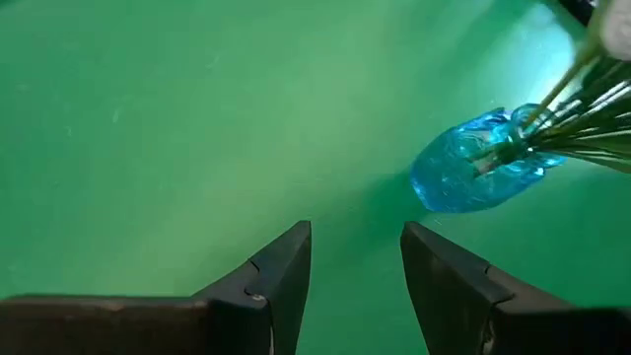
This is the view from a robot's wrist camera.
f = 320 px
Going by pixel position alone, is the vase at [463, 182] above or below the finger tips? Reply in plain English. The vase at [463, 182] appears above the finger tips in the photo.
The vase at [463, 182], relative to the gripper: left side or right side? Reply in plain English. To line up with the vase, the gripper must shift right.
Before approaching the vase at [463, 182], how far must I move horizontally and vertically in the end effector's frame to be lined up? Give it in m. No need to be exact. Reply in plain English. Aligning the claw with the vase at [463, 182] in the gripper's frame takes 0.10 m to the right and 0.03 m down.
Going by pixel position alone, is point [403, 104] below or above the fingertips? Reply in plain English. In the photo, point [403, 104] is above the fingertips.
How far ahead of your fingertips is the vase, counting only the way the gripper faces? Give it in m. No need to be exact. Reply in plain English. The remaining forward travel before the fingers are even with the vase is 0.14 m.
